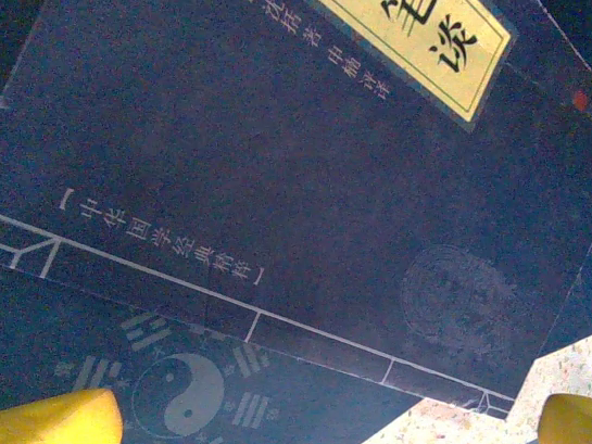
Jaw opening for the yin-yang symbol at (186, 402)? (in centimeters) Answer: Around 2.4 centimeters
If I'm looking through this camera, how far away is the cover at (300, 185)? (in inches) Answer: Around 4.3 inches
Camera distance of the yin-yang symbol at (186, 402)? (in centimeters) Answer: Around 11.4 centimeters
